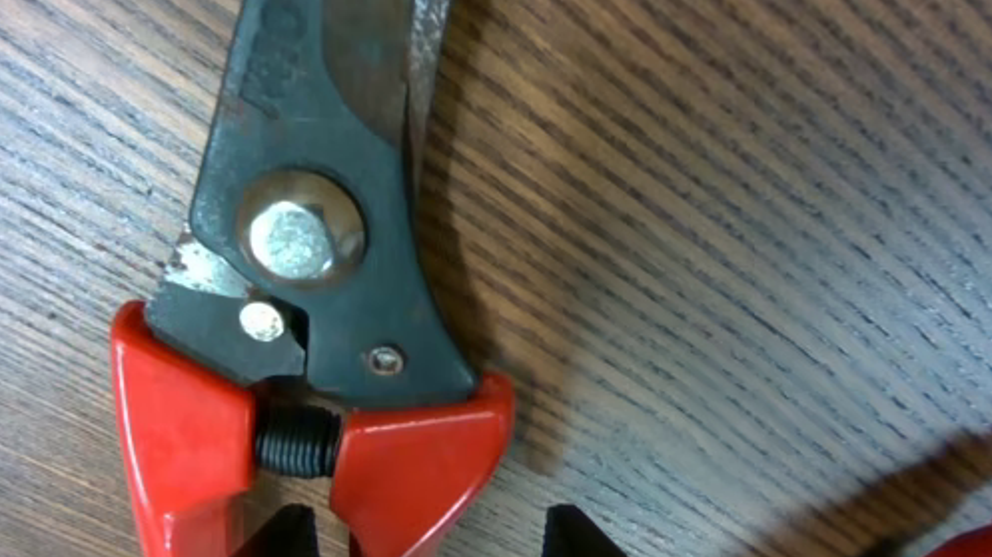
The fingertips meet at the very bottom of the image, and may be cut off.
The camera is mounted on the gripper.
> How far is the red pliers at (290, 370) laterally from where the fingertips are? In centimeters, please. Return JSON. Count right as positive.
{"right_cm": -1.6}
